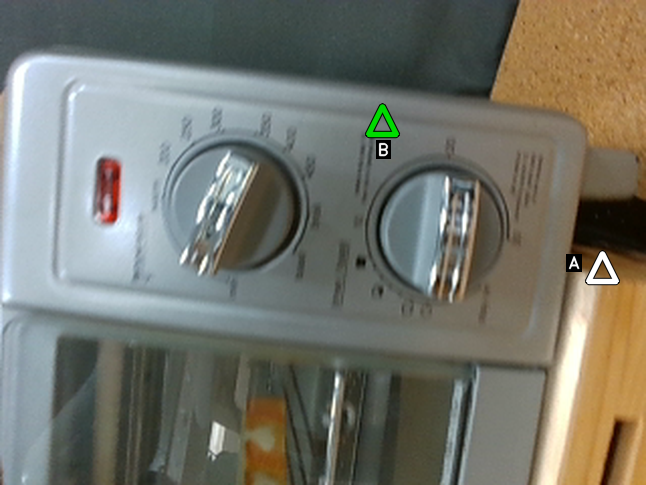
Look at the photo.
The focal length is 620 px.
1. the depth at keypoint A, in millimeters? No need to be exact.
about 206 mm
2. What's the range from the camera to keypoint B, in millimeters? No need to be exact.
about 181 mm
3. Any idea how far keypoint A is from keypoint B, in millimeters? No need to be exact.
about 90 mm
